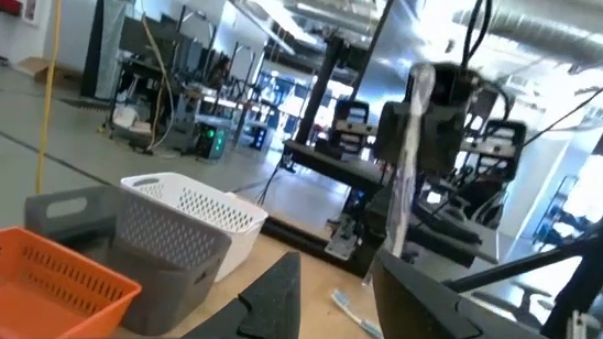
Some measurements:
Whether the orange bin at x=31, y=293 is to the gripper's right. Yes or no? no
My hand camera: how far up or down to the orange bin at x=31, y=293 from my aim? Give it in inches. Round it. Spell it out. down by six inches
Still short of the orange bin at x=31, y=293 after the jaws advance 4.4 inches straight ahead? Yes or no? yes
